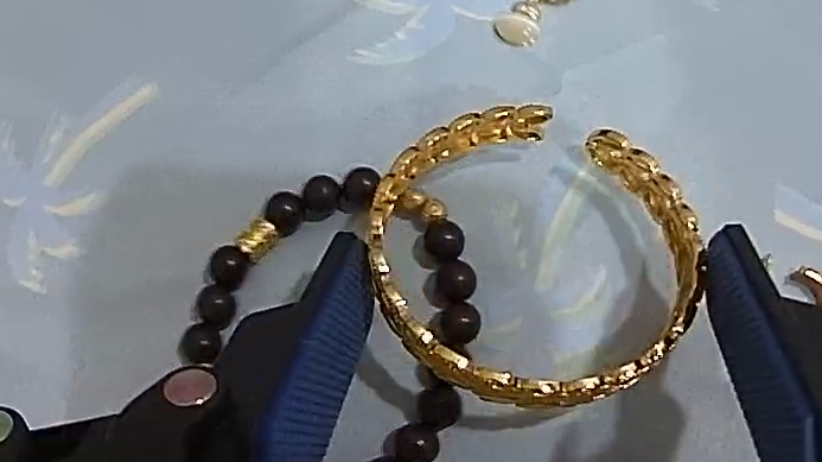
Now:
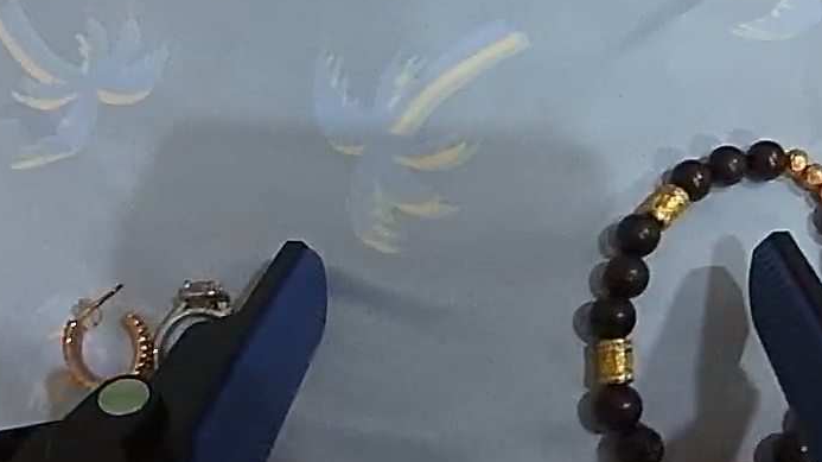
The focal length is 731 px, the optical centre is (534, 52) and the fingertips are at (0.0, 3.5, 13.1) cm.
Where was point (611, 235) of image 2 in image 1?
[211, 264]
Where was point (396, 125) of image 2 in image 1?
[48, 178]
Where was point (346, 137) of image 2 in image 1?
[11, 191]
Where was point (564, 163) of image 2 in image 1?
[176, 202]
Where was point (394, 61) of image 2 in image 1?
[50, 121]
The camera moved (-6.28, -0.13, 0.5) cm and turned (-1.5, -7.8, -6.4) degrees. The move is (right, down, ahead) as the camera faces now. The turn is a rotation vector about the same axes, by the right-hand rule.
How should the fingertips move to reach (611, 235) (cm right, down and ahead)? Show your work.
Same point in image 1: (211, 264)
Lens distortion: too large to triangulate
Depth ≈ 13.1 cm
Right of the camera = (x − centre x) × depth / focal length = (611 − 534) × 13.1 / 731 = 1.4 cm
Down from the camera = (y − centre y) × depth / focal length = (235 − 52) × 13.1 / 731 = 3.3 cm
From the fingertips = (right, down, depth) − fingertips = (1.4, 3.3, 13.1) − (0.0, 3.5, 13.1) = (1.4, -0.2, 0.0) cm
Between the fingers? yes
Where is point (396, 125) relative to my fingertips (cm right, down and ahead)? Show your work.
Same point in image 1: (48, 178)
Lens distortion: too large to triangulate
Depth ≈ 14.1 cm
Right of the camera = (x − centre x) × depth / focal length = (396 − 534) × 14.1 / 731 = -2.7 cm
Down from the camera = (y − centre y) × depth / focal length = (125 − 52) × 14.1 / 731 = 1.4 cm
From the fingertips = (right, down, depth) − fingertips = (-2.7, 1.4, 14.1) − (0.0, 3.5, 13.1) = (-2.7, -2.1, 1.0) cm
Between the fingers? no
